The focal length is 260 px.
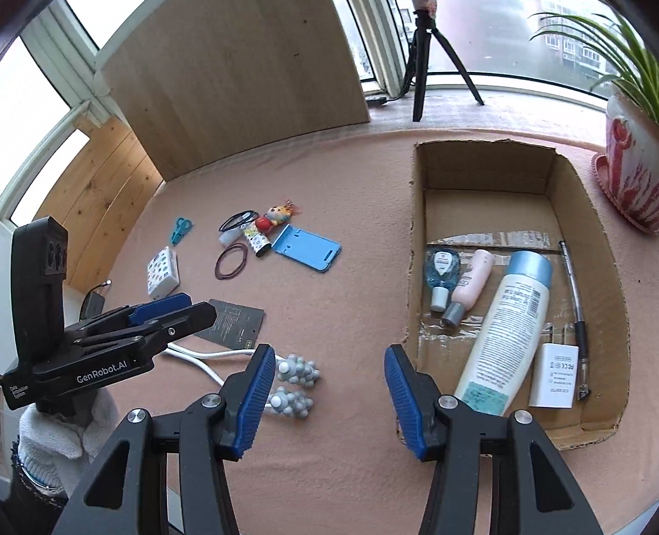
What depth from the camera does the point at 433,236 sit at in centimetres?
24.4

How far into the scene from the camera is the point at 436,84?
15.96 inches

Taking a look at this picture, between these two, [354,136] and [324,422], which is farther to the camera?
[354,136]

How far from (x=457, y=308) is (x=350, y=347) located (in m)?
0.097

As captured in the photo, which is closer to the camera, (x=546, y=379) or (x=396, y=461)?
(x=546, y=379)

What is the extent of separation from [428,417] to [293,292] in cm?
21.7

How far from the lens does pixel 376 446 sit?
0.172 meters

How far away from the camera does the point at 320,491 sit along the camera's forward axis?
16.1cm

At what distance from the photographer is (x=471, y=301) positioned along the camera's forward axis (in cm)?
18.7

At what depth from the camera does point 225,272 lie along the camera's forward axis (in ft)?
1.064

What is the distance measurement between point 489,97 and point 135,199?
85.4 cm

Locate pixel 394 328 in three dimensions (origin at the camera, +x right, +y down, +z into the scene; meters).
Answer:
(0.056, 0.052, 0.219)

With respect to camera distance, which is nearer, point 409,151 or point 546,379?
point 546,379

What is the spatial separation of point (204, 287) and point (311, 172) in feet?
0.727

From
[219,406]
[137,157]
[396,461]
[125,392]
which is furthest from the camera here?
[137,157]

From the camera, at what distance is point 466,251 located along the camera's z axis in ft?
0.739

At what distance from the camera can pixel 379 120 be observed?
0.399 meters

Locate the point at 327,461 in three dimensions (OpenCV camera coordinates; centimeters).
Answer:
(-0.1, 15.8, 17.5)

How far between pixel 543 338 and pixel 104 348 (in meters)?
0.310

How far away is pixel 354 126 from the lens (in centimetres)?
41.1

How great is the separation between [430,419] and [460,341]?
0.468 feet

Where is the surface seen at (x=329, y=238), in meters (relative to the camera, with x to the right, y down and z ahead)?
(0.000, -0.033, 0.294)

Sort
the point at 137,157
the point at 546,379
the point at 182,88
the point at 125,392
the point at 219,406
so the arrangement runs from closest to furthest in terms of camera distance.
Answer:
the point at 219,406
the point at 546,379
the point at 125,392
the point at 182,88
the point at 137,157
